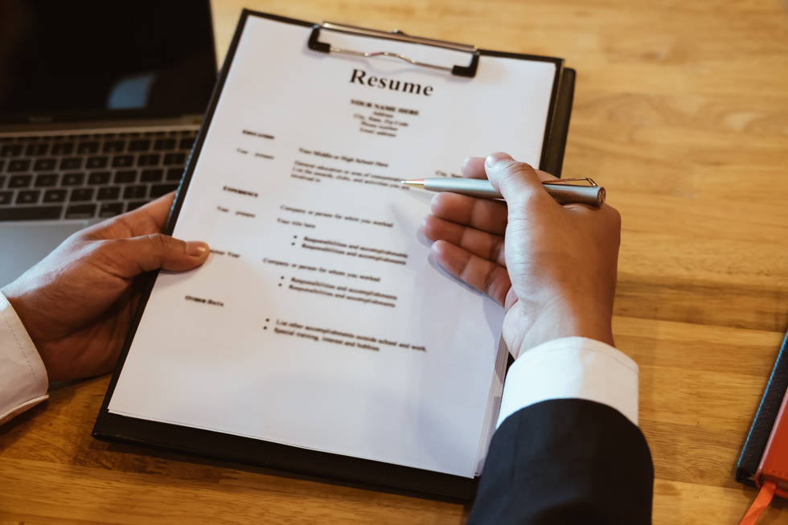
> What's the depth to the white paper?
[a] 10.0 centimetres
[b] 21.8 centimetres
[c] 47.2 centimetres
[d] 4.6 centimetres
c
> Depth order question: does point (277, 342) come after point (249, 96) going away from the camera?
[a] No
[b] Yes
a
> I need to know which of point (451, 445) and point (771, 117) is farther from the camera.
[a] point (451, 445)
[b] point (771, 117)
b
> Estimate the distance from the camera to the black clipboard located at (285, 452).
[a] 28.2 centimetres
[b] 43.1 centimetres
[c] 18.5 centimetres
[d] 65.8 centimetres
b
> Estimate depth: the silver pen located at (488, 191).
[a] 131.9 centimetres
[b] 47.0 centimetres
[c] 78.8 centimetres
b
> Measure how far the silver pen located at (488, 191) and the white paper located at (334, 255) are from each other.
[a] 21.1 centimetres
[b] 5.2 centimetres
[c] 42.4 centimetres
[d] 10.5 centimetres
d
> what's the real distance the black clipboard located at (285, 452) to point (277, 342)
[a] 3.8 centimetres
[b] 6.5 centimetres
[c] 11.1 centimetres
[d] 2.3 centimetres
b
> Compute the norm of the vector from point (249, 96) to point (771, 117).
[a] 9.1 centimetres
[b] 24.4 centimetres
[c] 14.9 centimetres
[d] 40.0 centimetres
d
